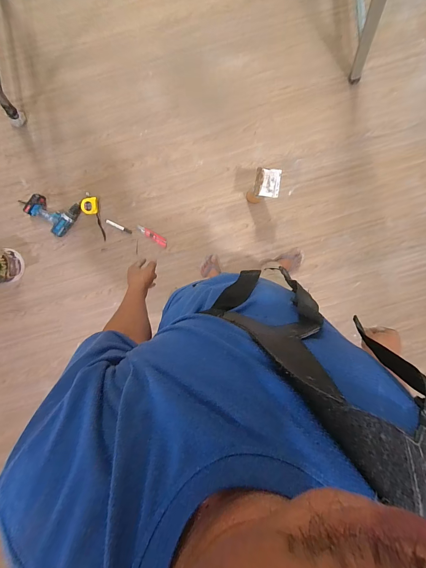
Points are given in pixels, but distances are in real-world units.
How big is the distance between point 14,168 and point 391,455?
1.623 m

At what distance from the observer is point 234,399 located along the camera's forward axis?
20.7cm

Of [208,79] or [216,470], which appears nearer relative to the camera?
[216,470]

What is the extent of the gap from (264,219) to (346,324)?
701 mm

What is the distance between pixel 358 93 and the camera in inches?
47.05

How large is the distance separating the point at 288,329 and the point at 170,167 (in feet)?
3.831

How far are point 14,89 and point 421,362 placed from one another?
2.365m

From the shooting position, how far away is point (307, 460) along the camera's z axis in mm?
177

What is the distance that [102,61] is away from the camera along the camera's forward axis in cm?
118.1

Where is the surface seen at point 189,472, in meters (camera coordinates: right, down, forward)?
(-0.015, 0.119, 0.176)

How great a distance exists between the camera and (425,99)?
116.4 cm

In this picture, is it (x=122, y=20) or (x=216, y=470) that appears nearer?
(x=216, y=470)

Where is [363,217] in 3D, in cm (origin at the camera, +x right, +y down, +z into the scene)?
(74.9, -33.8, 130.9)

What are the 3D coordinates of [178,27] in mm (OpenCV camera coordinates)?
(-161, -1205, 1171)

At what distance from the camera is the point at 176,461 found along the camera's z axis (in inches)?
7.10

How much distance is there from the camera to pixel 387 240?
1319 mm

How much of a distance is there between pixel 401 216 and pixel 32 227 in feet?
5.893

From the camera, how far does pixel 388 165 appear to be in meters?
1.240

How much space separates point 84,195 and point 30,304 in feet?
2.002

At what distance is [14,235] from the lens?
1249 millimetres

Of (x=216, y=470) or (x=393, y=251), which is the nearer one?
(x=216, y=470)
